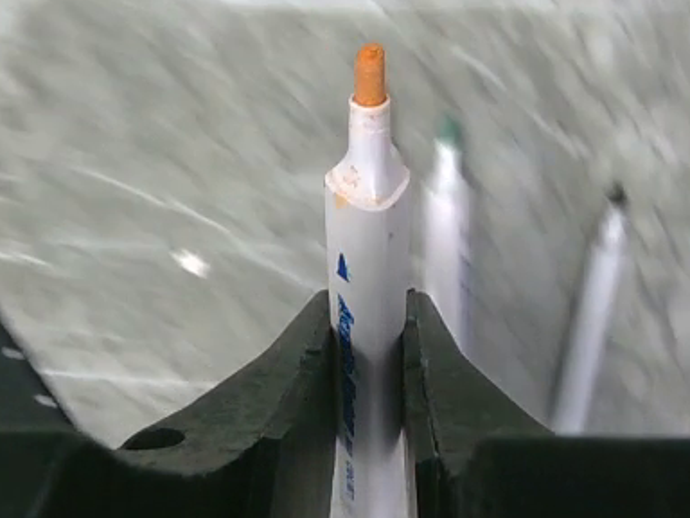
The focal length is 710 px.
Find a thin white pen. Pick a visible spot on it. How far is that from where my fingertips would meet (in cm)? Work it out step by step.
Where the fingertips would meet: pixel (370, 307), depth ≈ 14.9 cm
Thin white pen: pixel (369, 209), depth ≈ 9.7 cm
Ahead = object depth - fingertip depth = 9.7 - 14.9 = -5.2 cm
Right of the fingertips ≈ 0.2 cm
Down from the fingertips ≈ -2.0 cm
Straight-line distance = sqrt(ahead^2 + right^2 + down^2) = sqrt((-5.2)^2 + 0.2^2 + (-2.0)^2) = 5.6 cm
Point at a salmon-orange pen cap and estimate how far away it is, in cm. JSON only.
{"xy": [372, 60], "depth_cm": 8.8}
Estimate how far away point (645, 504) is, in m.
0.032
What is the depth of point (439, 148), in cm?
19.4
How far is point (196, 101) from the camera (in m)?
0.196
